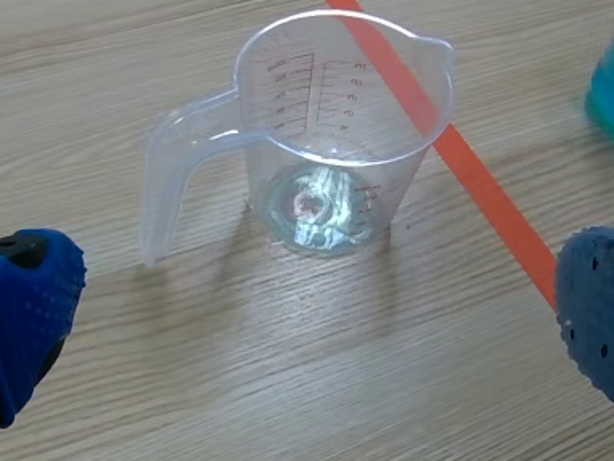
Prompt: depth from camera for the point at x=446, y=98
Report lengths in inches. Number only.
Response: 10.5

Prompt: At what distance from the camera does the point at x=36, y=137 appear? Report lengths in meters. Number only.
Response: 0.348

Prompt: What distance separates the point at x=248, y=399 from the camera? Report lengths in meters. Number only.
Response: 0.273

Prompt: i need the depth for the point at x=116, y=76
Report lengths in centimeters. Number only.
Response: 38.1

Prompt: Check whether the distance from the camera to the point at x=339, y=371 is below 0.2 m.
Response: No.

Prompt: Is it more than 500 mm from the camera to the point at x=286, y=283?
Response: No.

